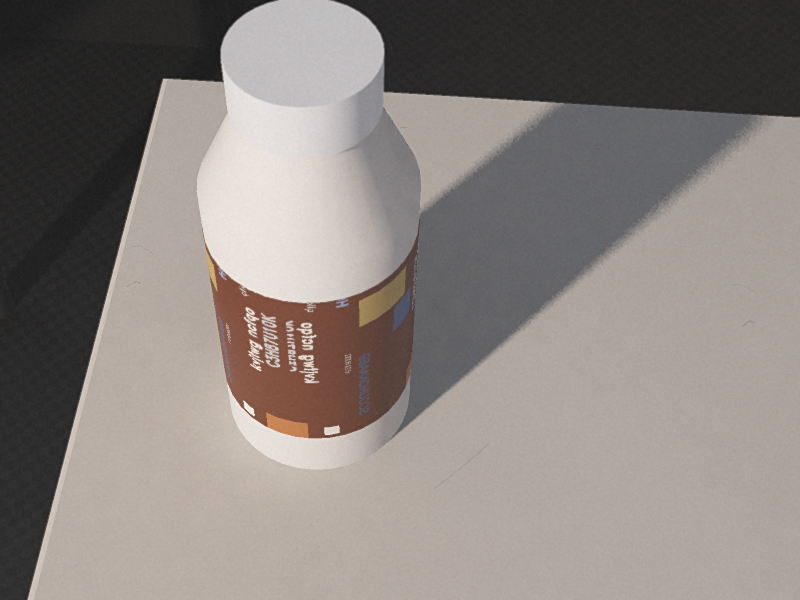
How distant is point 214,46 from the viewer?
1.32m

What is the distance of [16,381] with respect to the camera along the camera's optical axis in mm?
1064

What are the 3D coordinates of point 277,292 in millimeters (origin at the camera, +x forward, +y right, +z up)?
(249, -25, 2)

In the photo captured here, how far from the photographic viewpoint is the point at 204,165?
0.25 metres

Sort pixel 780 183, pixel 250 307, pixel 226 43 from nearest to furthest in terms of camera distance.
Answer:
pixel 226 43
pixel 250 307
pixel 780 183

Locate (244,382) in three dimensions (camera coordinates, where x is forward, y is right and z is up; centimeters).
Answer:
(28.6, -3.6, -1.9)

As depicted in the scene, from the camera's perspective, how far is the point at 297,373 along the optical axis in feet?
0.89

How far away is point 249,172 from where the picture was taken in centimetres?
23.6

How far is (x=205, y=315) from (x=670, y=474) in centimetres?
12.8

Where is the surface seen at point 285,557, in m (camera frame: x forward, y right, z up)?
(0.291, -0.027, -0.061)

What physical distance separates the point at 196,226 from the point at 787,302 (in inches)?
6.55

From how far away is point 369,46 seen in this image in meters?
0.23

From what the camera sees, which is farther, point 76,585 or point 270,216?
point 76,585

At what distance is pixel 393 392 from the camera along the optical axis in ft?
0.97

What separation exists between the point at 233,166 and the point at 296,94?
0.98 inches

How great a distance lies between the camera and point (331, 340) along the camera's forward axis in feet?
0.86

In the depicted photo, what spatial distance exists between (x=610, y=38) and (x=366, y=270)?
3.813ft

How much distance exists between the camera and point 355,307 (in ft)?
0.84

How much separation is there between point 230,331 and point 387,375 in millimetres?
38

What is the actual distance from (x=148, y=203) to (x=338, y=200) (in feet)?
0.44

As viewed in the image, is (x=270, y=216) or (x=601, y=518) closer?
(x=270, y=216)

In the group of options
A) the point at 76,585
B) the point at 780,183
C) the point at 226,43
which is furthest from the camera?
the point at 780,183

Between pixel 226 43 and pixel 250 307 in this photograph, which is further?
pixel 250 307
